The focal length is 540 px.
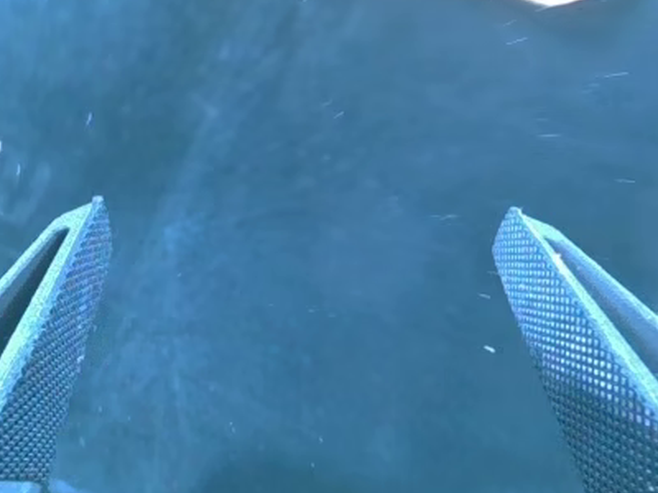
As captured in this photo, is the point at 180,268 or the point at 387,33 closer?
the point at 180,268

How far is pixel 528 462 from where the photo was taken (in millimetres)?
383

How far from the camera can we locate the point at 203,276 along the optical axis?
1.203ft

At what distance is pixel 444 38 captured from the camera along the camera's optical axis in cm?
41.1

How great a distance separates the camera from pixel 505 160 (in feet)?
1.34

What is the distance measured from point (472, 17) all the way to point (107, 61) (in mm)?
272

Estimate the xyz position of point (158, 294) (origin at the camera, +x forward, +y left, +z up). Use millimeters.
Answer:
(360, 119, -34)

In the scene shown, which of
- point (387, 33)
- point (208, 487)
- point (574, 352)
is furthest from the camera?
point (387, 33)

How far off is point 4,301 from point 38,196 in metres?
0.31

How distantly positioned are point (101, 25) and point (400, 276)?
0.924ft

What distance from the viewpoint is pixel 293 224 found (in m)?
0.38

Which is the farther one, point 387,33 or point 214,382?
point 387,33

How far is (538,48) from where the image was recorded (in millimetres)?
420

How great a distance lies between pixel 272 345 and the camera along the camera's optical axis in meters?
0.37

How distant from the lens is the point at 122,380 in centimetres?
35.1

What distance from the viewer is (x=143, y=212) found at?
0.36 m

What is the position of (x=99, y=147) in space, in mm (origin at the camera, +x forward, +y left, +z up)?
(364, 164, 71)

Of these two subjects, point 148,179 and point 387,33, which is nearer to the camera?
point 148,179

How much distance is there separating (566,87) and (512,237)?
33.9 cm

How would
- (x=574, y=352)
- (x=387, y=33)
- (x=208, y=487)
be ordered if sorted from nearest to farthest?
1. (x=574, y=352)
2. (x=208, y=487)
3. (x=387, y=33)

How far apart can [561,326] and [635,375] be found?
21mm

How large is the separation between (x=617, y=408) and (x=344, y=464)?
304mm

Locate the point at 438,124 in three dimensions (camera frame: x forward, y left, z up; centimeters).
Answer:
(40.3, -7.8, 8.9)
